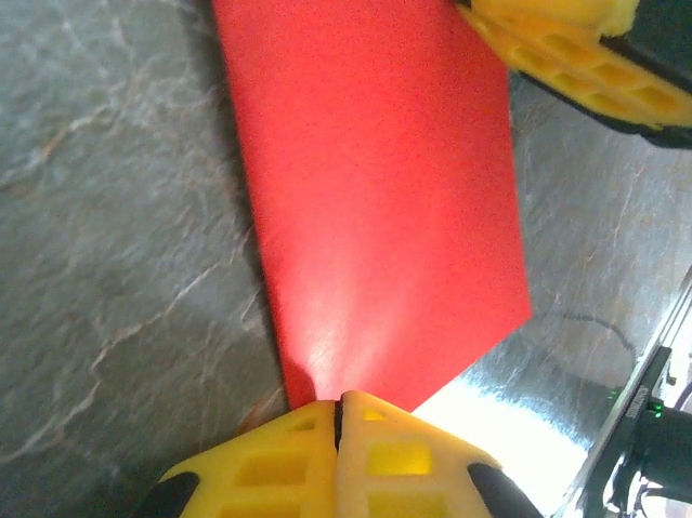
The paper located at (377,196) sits 0.09 metres from the camera.
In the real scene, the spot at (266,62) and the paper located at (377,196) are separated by 0.04 metres, point to point.
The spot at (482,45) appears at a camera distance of 0.11 metres.
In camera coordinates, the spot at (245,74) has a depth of 0.07 metres.
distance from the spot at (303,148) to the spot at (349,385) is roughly 0.05 metres
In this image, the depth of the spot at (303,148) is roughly 0.08 metres.
